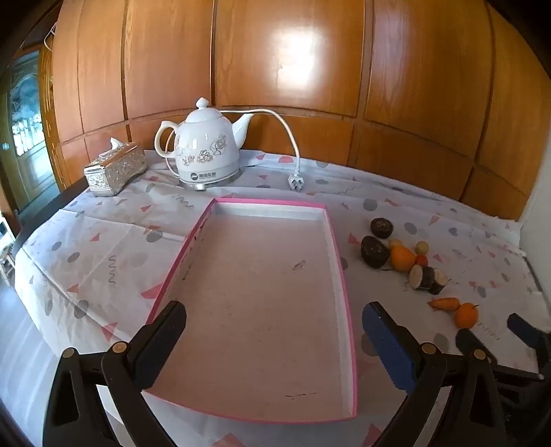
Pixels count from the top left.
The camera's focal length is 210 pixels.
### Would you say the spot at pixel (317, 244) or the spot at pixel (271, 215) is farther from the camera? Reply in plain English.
Checking the spot at pixel (317, 244) against the spot at pixel (271, 215), the farther from the camera turns out to be the spot at pixel (271, 215).

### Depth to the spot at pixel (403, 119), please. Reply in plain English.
The image puts the spot at pixel (403, 119) at a depth of 386 millimetres.

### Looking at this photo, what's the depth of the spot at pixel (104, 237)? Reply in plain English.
From where the picture was taken, the spot at pixel (104, 237) is about 302 millimetres away.

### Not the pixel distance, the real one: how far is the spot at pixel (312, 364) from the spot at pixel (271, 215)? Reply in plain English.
The real-world distance between the spot at pixel (312, 364) and the spot at pixel (271, 215) is approximately 238 millimetres.

